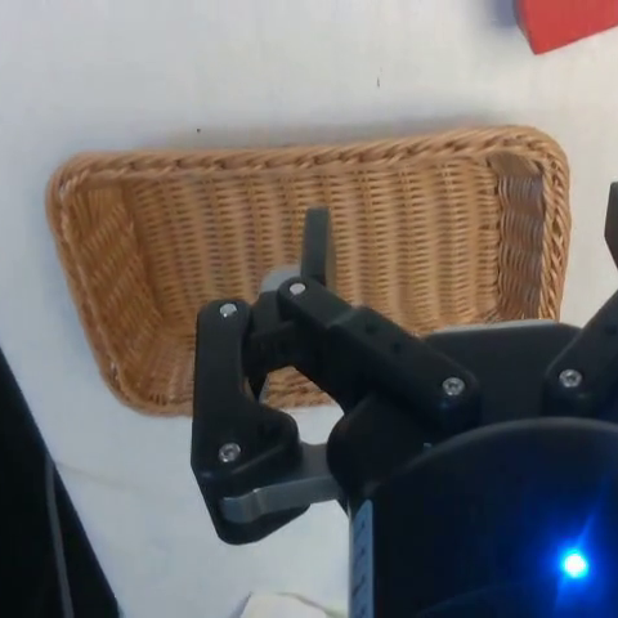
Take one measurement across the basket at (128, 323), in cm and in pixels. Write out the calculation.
True span ≈ 30.2 cm
Edges: (70, 288), (568, 254)
Span in pixels = sqrt((568 - 70)^2 + (288 - 254)^2) = 499 px
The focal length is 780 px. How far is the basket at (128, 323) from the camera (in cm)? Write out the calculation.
Depth = focal length * true span / span in pixels = 780 * 30.2 / 499 = 47.2 cm
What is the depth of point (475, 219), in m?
0.52
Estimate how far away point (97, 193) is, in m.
0.46
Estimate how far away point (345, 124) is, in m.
0.48
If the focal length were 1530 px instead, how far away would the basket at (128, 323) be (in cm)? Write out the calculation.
Depth = focal length * true span / span in pixels = 1530 * 30.2 / 499 = 92.6 cm
